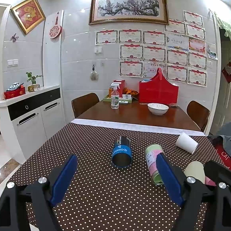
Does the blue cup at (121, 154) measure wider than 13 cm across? No
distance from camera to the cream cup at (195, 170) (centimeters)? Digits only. 27.3
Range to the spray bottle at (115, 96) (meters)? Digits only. 0.965
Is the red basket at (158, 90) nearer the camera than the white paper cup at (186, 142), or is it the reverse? white paper cup
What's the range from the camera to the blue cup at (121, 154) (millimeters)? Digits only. 378
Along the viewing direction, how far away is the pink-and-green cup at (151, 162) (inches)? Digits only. 13.5
